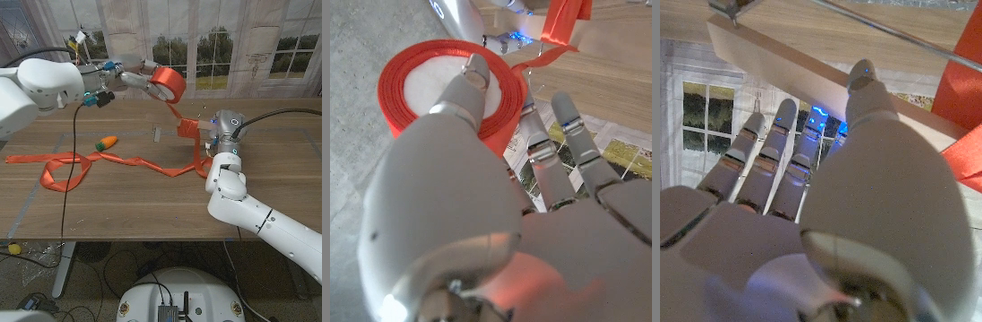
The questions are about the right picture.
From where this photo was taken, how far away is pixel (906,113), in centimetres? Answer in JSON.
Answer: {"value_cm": 14.3}
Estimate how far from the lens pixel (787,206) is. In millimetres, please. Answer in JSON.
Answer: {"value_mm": 116}
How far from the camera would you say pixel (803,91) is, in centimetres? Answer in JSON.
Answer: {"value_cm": 15.1}
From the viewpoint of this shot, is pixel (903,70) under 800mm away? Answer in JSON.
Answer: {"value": true}
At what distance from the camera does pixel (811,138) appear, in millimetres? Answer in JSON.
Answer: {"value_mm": 154}
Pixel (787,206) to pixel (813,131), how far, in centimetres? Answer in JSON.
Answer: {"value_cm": 6.4}
